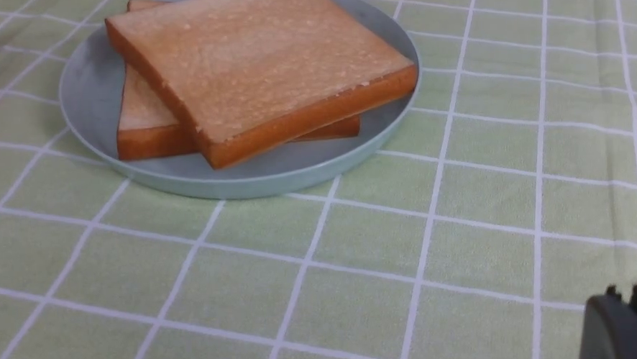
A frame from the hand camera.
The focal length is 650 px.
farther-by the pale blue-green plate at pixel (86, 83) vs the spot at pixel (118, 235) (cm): 6
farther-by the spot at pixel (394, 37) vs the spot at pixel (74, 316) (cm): 11
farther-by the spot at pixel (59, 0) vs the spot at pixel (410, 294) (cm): 19
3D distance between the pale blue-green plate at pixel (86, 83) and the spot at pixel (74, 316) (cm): 14
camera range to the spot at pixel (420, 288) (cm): 26
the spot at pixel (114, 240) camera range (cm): 29
